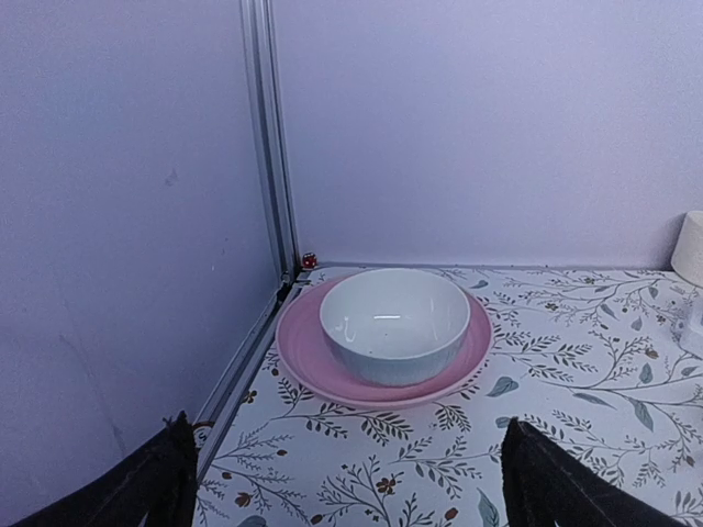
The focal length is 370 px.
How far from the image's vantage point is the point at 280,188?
487mm

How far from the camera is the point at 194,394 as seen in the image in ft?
1.050

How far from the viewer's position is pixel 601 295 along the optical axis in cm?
37.9

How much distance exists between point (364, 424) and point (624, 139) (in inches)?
18.35

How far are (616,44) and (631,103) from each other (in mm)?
79

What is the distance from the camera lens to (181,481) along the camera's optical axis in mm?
82

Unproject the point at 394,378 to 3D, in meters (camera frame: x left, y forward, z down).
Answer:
(-0.032, 0.246, 0.082)

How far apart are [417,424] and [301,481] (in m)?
0.097

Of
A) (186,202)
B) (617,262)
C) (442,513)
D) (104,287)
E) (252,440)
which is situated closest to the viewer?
(442,513)

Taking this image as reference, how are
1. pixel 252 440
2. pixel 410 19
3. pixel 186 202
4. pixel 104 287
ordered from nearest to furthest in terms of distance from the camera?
pixel 104 287, pixel 252 440, pixel 186 202, pixel 410 19

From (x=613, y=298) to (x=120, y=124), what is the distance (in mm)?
525

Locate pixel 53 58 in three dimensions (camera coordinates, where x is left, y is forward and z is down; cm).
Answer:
(18.0, 15.6, -12.2)

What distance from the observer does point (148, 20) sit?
23.2 cm

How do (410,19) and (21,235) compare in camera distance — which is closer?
(21,235)

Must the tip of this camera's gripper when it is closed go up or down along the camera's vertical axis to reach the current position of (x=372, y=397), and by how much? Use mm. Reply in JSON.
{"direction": "down", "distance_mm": 52}

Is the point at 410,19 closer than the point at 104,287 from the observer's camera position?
No

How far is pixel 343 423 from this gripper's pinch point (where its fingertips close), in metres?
0.191

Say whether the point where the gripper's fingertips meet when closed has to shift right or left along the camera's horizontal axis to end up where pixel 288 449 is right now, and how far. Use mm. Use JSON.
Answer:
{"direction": "left", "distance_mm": 44}

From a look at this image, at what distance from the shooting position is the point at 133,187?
0.248 m

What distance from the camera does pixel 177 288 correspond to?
0.307m

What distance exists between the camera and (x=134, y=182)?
0.813 feet

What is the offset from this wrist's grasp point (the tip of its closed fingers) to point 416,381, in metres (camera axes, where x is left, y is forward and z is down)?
(-0.048, 0.158, 0.035)

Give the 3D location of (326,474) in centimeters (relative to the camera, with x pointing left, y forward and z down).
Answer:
(1.5, 22.7, 14.8)

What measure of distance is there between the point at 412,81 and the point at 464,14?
0.353 ft

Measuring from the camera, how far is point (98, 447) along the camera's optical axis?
199mm

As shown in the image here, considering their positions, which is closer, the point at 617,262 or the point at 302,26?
the point at 302,26

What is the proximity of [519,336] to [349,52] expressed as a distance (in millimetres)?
374
